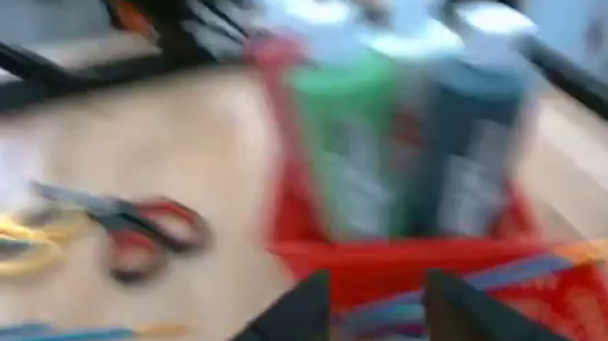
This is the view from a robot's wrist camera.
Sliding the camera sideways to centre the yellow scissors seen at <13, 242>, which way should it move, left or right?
left

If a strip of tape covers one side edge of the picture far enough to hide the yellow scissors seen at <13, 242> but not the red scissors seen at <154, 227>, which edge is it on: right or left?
left

